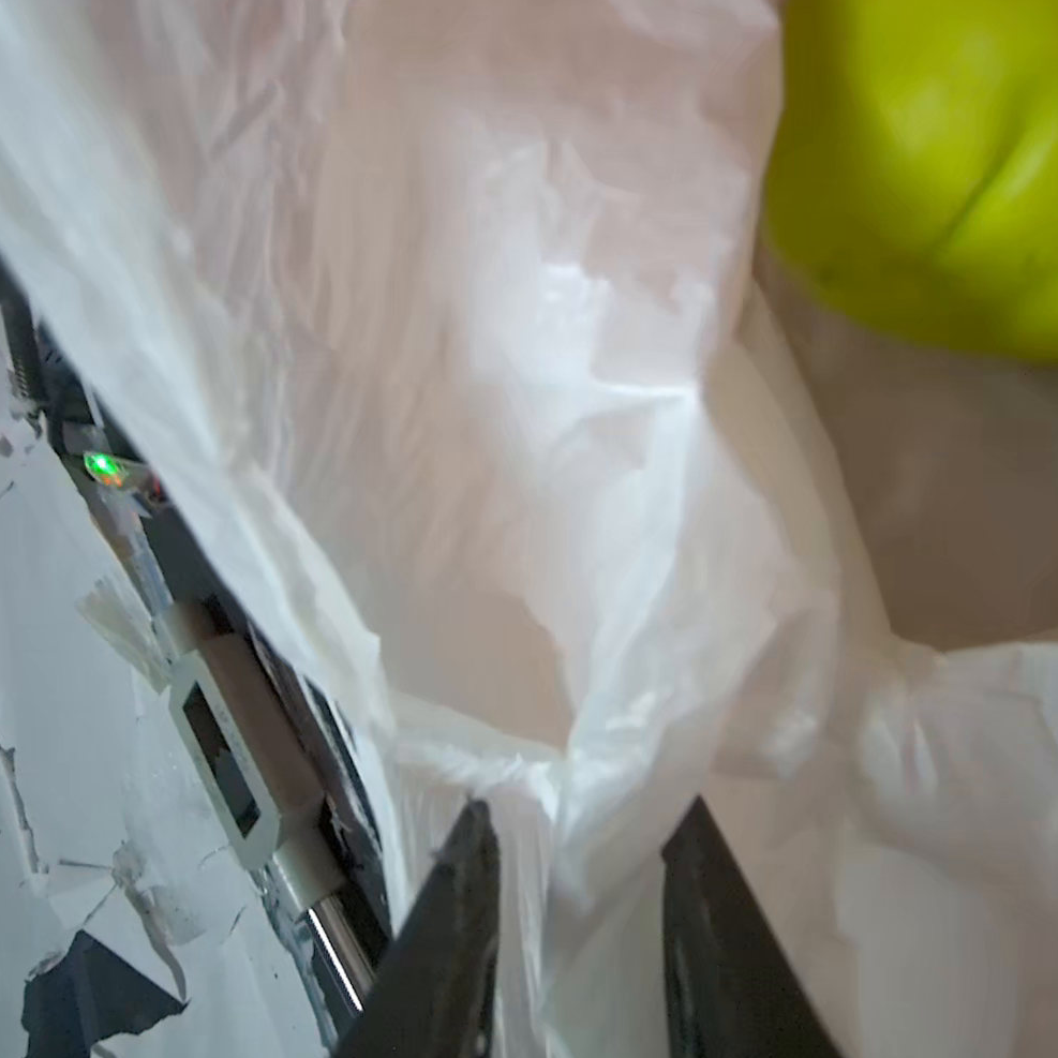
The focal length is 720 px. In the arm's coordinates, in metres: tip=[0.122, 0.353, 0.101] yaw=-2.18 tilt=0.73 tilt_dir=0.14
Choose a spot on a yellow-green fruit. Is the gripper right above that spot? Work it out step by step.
Yellow-green fruit: at (1014, 113)
Going straight down, the gripper lands at: (762, 669)
Error right in the picture ≈ 0.051 m
Error up in the picture ≈ 0.087 m
Picture right, in the arm's axes = (cos(yaw), sin(yaw)) = (cos(-2.18), sin(-2.18)) = (-0.572, -0.820)
Picture up, in the arm's axes = (-sin(yaw), cos(yaw)) = (0.820, -0.572)
Move = error right · picture right + error up · picture up = 0.051 · (-0.572, -0.820) + 0.087 · (0.820, -0.572) = (0.042, -0.092) m
New position = tip + move = (0.122, 0.353) + (0.042, -0.092) = (0.164, 0.261) m
Length of the move = √(0.042² + (-0.092)²) = 0.101 m
Lined up (within 0.02 m)? 0.101 ≥ 0.02, so no
